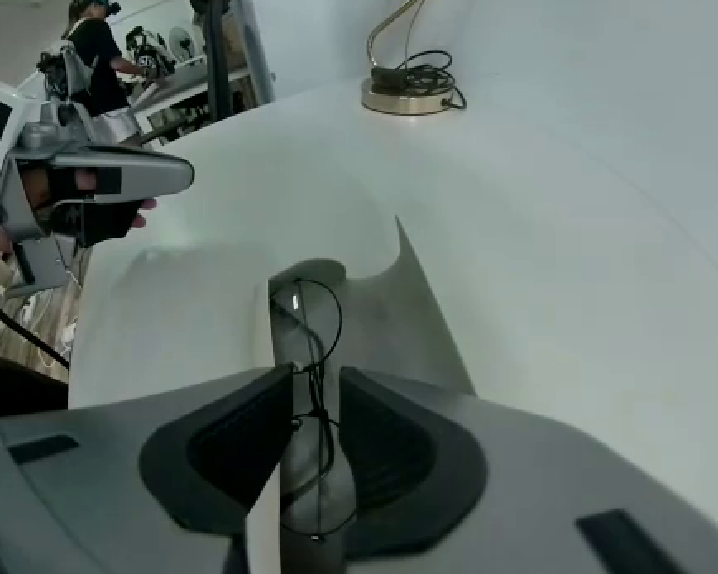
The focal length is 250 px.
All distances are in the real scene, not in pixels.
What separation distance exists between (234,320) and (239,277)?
0.04 meters

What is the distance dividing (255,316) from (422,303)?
0.353 feet

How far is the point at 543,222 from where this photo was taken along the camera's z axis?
192 millimetres

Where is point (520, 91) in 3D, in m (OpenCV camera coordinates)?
(0.245, -0.267, 0.271)

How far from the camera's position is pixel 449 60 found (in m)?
0.29

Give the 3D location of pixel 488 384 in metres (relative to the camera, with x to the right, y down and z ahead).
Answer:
(0.071, 0.054, 0.131)

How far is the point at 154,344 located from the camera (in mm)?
144

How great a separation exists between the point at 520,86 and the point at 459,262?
321mm

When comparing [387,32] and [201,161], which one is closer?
[201,161]

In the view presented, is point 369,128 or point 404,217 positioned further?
point 369,128

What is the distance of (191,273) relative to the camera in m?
0.18

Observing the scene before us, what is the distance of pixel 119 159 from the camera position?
109mm

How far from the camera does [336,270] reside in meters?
0.17

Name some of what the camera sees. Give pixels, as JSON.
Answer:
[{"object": "thin black wire-framed glasses", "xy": [315, 323]}]

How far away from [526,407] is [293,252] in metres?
0.18

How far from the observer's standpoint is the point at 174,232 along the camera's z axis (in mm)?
204

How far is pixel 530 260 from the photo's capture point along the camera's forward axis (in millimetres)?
174

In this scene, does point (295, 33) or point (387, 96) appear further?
point (295, 33)
